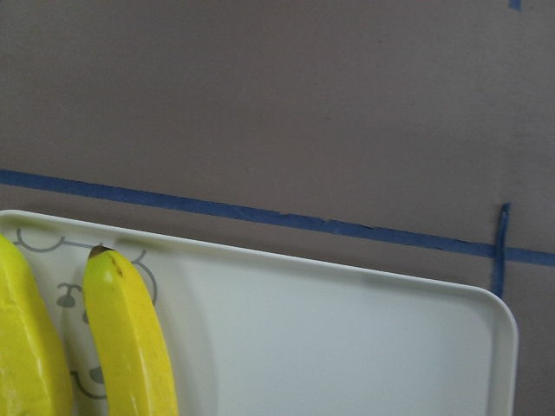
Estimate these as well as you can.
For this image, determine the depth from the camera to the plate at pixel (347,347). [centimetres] 28.1 centimetres
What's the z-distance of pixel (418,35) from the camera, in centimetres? 31.2 centimetres
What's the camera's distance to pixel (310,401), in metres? 0.275 metres
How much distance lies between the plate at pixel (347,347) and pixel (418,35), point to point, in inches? 9.5 inches
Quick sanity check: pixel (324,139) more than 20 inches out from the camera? No
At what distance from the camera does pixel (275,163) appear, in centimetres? 29.4 centimetres
